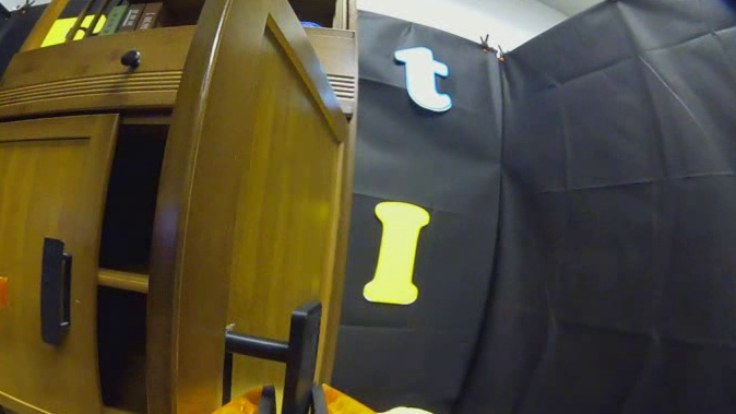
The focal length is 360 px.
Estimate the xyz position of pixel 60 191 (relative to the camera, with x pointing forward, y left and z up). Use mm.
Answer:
(301, 363, 29)

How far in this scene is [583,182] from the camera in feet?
2.630

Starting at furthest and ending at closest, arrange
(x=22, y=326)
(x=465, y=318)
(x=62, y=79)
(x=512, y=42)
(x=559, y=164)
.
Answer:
1. (x=512, y=42)
2. (x=465, y=318)
3. (x=559, y=164)
4. (x=62, y=79)
5. (x=22, y=326)

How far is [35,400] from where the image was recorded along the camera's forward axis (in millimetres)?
243

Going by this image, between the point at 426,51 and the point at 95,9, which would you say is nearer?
the point at 95,9

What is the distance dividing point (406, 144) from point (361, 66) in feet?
1.056

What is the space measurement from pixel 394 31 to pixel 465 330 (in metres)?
1.164

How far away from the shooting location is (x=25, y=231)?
28.0 cm

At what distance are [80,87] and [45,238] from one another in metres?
0.238

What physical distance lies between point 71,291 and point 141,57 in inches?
13.97

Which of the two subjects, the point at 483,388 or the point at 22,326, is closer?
the point at 22,326

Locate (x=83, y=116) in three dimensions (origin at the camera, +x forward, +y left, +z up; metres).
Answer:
(0.320, 0.346, 0.142)

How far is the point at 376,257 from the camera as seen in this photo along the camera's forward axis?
0.968 meters

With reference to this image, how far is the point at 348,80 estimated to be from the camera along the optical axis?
15.49 inches

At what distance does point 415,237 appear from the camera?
100.6 centimetres

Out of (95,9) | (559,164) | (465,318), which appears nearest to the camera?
(95,9)

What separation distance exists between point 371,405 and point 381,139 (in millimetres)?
920

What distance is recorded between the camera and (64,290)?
0.924ft

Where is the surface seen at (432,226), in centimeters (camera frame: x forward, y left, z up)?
(102.4, -19.4, -6.3)

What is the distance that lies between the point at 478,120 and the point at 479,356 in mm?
865

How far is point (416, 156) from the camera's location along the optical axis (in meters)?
1.039

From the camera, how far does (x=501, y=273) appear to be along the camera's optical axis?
1026 mm
